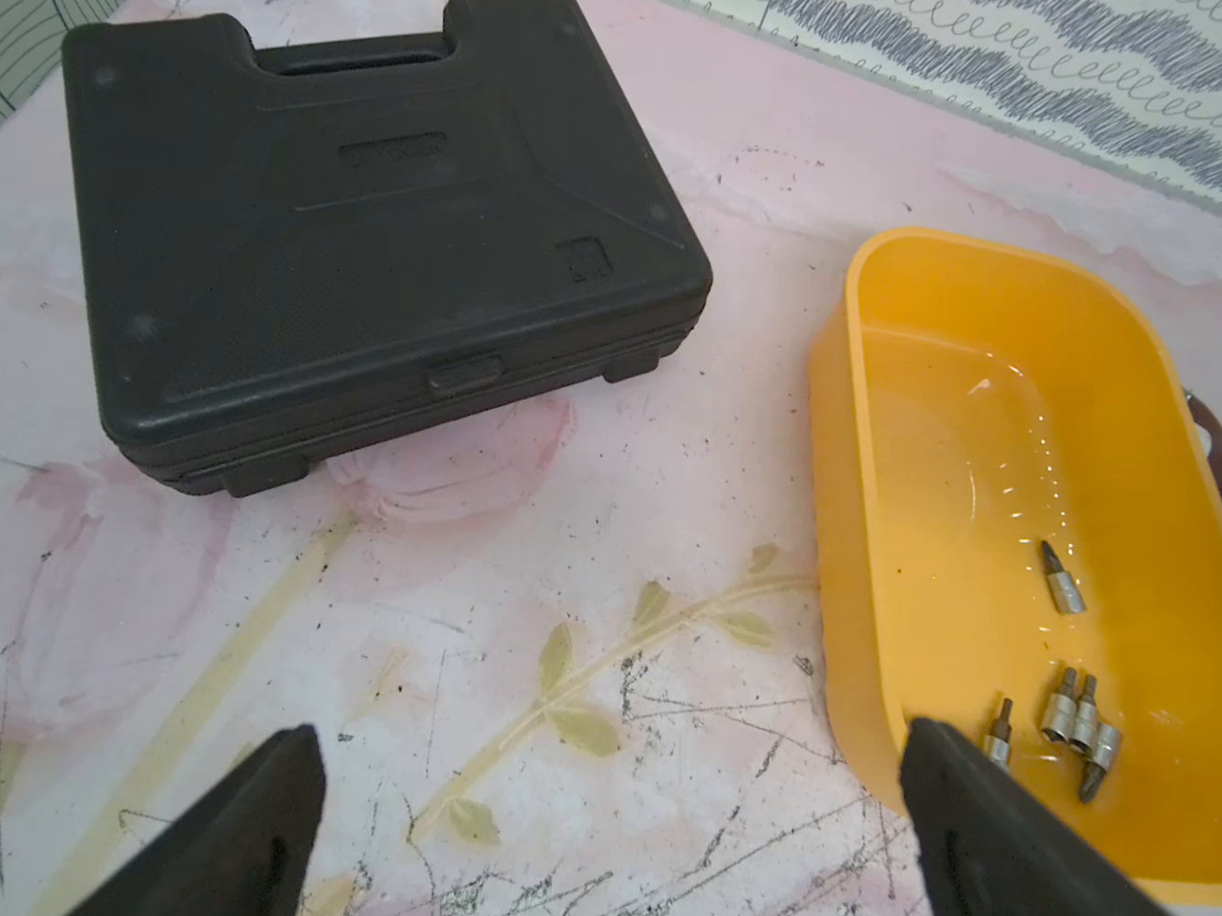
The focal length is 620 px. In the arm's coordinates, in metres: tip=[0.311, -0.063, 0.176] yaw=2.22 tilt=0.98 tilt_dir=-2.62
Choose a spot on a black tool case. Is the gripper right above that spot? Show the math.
Black tool case: at (387, 237)
Going straight down, the gripper lands at: (535, 771)
Error right in the picture ~ -0.072 m
Error up in the picture ~ 0.169 m
Picture right, in the arm's axes = (cos(yaw), sin(yaw)) = (cos(2.22), sin(2.22)) = (-0.605, 0.797)
Picture up, in the arm's axes = (-sin(yaw), cos(yaw)) = (-0.797, -0.605)
Move = error right * picture right + error up * picture up = -0.072 * (-0.605, 0.797) + 0.169 * (-0.797, -0.605) = (-0.091, -0.160) m
Target = tip + move = (0.311, -0.063) + (-0.091, -0.160) = (0.220, -0.223) m
Distance to move = sqrt((-0.091)**2 + (-0.160)**2) = 0.184 m
Lined up (within 0.02 m)? 0.184 >= 0.02, so no
